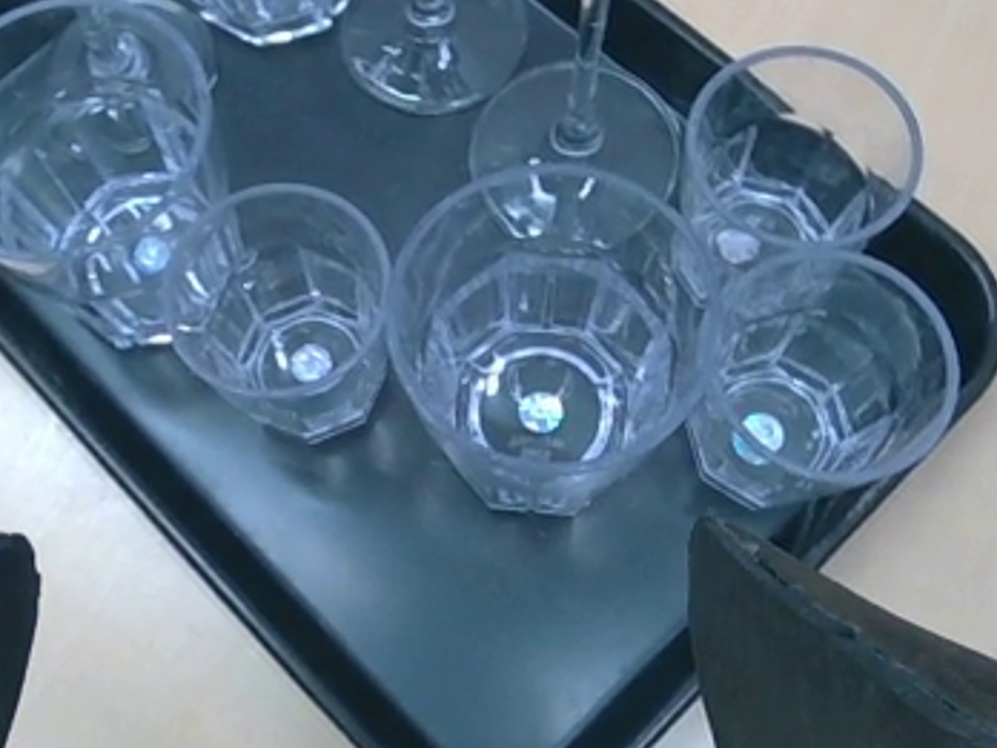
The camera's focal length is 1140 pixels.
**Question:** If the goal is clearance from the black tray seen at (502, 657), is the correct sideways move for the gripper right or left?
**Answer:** Left

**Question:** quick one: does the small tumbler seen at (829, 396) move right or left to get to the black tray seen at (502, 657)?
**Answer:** Left

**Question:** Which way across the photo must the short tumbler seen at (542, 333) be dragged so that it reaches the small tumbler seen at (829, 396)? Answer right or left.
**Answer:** Right

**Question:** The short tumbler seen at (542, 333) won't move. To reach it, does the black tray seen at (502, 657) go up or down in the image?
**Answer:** Up

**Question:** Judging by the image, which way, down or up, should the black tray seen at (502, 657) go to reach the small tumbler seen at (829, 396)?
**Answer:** Up

